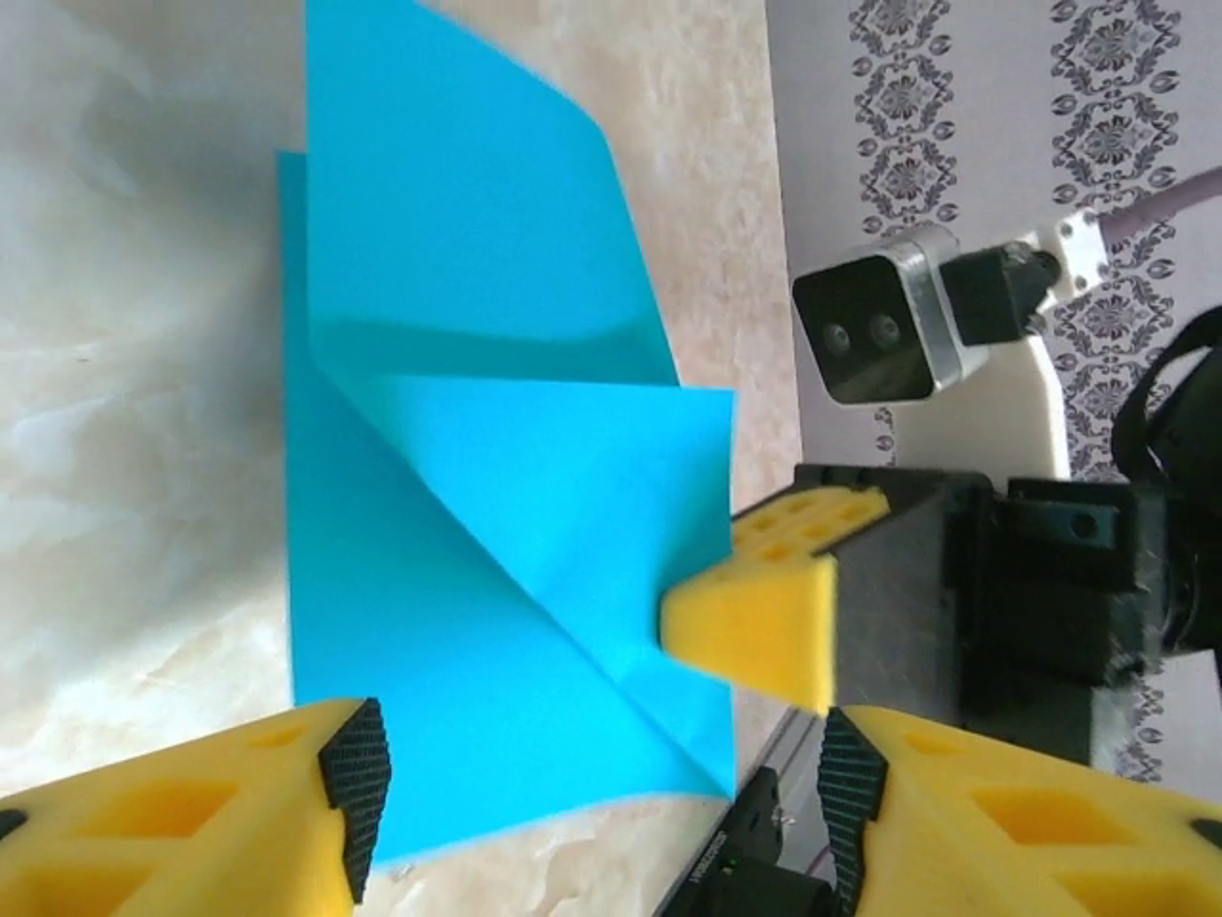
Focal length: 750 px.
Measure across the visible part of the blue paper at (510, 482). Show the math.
Real size ≈ 18.3 cm
Edge pixels: (501, 56), (518, 823)
Apparent size = √((518 - 501)² + (823 - 56)²) = 767 px
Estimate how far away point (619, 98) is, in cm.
36.4
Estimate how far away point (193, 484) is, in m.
0.191
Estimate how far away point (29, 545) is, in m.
0.162
